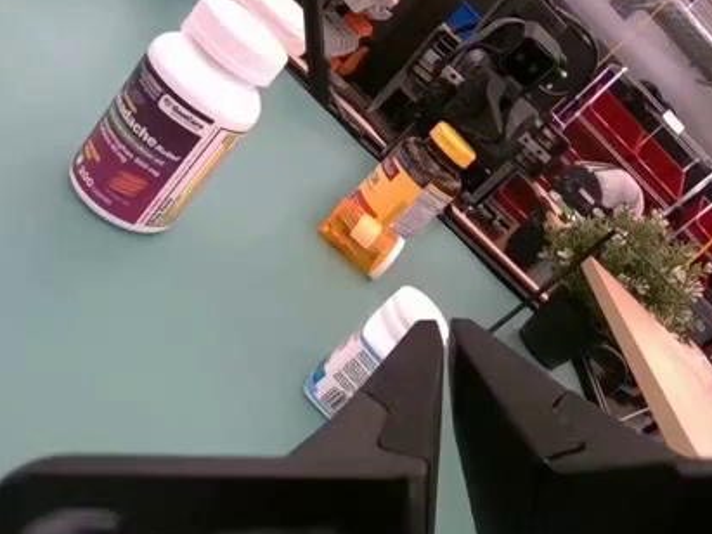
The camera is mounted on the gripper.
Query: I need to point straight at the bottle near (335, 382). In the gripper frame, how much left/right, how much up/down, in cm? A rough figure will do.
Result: In the tool frame, pointing the fingers straight at the bottle near (335, 382) calls for a shift of 4 cm left and 13 cm down.
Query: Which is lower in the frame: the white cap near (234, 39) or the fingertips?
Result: In the frame, the fingertips appear lower than the white cap near (234, 39).
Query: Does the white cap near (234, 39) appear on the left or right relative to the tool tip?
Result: To grasp the white cap near (234, 39), the jaws have to slide left.
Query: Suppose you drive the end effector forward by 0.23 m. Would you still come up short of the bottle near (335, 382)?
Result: no
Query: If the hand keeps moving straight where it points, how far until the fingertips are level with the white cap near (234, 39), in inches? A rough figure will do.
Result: Only counting the approach direction, the white cap near (234, 39) is forward of the fingertip plane by 8 in.
